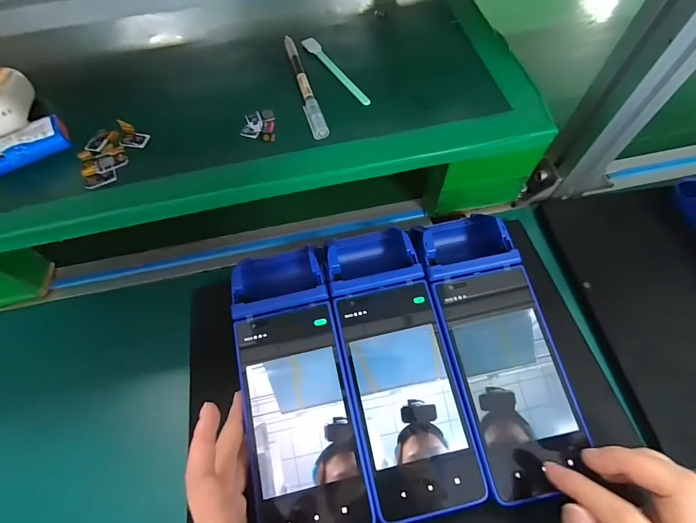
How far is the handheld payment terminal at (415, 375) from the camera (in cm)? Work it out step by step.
Edges: (369, 233), (436, 514)
True size across the line of sight ≈ 23.8 cm
Size in the image = √((436 - 369)² + (514 - 233)²) = 289 px
Focal length ≈ 340 px
Depth = focal length × true size / size in the image = 340 × 23.8 / 289 = 28.0 cm
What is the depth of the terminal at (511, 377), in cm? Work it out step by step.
Edges: (460, 218), (552, 495)
True size across the line of sight ≈ 24.2 cm
Size in the image = √((552 - 460)² + (495 - 218)²) = 292 px
Depth = focal length × true size / size in the image = 340 × 24.2 / 292 = 28.2 cm
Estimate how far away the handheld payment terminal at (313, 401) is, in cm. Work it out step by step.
Edges: (263, 256), (318, 522)
True size across the line of sight ≈ 22.0 cm
Size in the image = √((318 - 263)² + (522 - 256)²) = 272 px
Depth = focal length × true size / size in the image = 340 × 22.0 / 272 = 27.5 cm
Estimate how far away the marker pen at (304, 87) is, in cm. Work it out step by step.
Edges: (284, 37), (325, 139)
True size across the line of sight ≈ 10.1 cm
Size in the image = √((325 - 284)² + (139 - 37)²) = 110 px
Depth = focal length × true size / size in the image = 340 × 10.1 / 110 = 31.2 cm
